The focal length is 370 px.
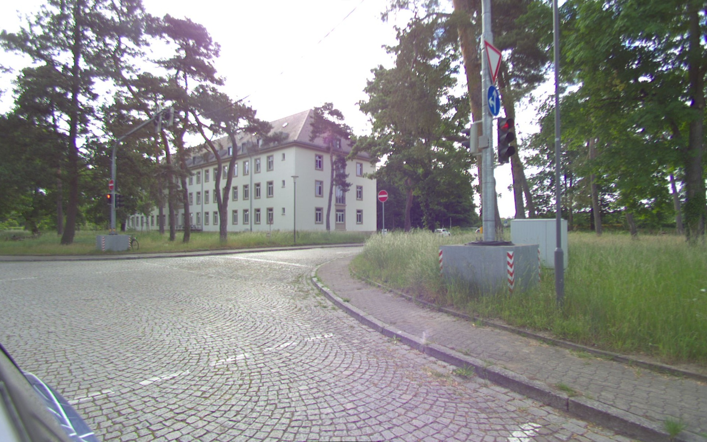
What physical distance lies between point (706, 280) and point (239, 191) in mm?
54301

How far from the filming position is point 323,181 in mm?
49951

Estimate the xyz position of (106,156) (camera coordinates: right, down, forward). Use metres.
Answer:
(-15.41, -3.91, 23.47)

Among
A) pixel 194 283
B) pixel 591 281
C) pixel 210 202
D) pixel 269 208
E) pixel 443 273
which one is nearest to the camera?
pixel 591 281

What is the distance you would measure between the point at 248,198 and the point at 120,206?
3120 cm

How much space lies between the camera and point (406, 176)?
22971 mm

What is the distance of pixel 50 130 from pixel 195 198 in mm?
43271

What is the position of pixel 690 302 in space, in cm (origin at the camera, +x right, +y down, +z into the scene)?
(460, 108, 493)

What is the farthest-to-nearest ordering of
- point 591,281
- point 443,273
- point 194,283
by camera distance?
point 194,283 → point 443,273 → point 591,281

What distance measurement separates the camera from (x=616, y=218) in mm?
78038

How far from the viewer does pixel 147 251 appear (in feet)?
72.6

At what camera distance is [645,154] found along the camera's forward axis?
47.1ft

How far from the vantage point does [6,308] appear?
6.98 meters

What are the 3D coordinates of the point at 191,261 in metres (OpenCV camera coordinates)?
(-7.43, 1.91, 17.40)

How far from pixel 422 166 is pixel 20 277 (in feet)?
62.3

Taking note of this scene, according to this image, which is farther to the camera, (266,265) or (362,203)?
(362,203)

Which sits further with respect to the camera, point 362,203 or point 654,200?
point 362,203

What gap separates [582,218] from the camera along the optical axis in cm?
7584

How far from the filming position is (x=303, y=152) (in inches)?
1862

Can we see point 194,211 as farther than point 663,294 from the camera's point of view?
Yes

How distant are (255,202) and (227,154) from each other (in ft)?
39.5

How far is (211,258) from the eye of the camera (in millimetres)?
20497

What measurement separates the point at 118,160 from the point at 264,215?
88.2 ft
